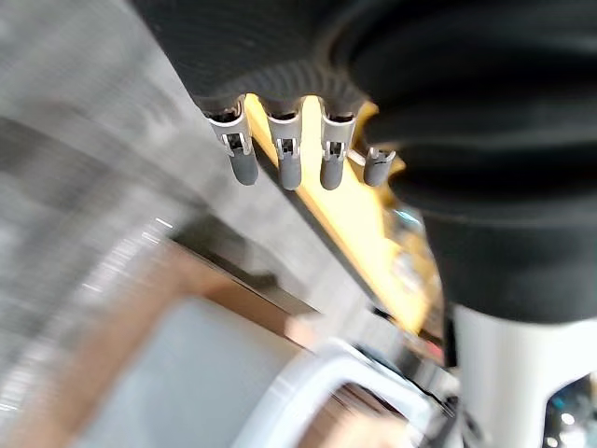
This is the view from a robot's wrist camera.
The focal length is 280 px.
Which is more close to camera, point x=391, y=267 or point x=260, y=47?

Point x=260, y=47.

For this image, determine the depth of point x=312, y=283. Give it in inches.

36.1 in.

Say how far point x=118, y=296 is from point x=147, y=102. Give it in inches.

13.5 in.

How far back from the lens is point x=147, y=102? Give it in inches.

19.3 in.

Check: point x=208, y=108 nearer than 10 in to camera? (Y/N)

Y.

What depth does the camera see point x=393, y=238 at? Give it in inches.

28.5 in.

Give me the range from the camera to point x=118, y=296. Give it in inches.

19.5 in.

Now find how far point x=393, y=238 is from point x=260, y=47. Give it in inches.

27.6 in.

